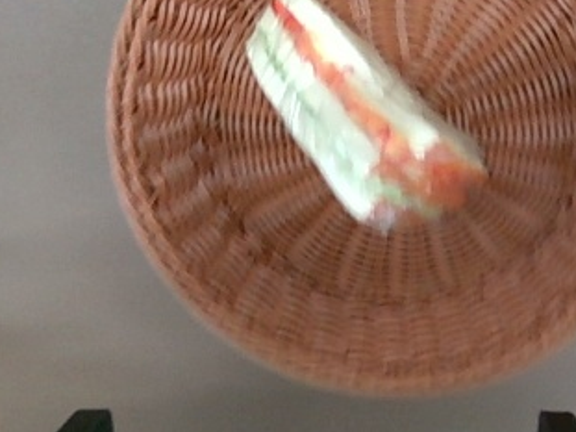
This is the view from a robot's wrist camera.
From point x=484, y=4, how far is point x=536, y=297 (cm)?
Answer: 16.5 centimeters
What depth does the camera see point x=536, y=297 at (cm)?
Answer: 39.3 centimeters
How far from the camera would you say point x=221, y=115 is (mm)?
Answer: 418 millimeters
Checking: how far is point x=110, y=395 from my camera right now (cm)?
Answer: 50.8 centimeters
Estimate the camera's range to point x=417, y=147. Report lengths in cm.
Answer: 29.8 centimeters
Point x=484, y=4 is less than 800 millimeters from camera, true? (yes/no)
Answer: Yes
